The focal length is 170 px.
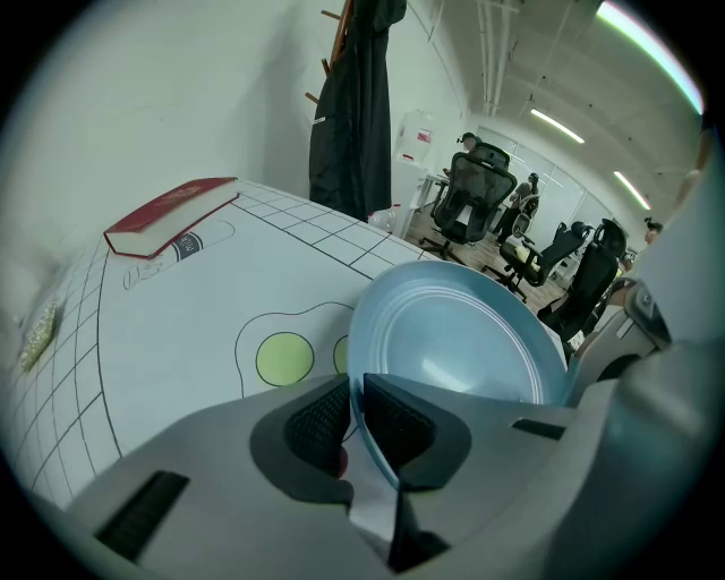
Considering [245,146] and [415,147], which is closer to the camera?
[245,146]

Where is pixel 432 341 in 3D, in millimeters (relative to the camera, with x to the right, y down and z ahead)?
(72, 49, 154)

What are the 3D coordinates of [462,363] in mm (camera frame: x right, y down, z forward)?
(105, 72, 147)

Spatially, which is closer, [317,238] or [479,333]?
[479,333]

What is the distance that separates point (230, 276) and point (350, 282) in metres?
0.14

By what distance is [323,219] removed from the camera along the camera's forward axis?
30.7cm

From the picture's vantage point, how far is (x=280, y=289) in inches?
6.78

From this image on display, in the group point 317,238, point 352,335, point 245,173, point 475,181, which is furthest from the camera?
point 475,181

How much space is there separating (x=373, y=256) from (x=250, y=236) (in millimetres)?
190

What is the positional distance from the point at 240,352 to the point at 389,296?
0.455 ft

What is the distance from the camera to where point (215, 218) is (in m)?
0.26

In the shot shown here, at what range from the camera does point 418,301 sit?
17.1cm

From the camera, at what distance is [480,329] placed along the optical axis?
16.6 cm

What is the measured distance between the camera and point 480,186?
992 mm

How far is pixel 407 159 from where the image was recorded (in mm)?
1247

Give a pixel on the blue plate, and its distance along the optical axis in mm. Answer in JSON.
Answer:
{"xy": [466, 352], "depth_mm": 152}

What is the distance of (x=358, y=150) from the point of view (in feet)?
1.51

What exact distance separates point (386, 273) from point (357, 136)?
53.9 centimetres
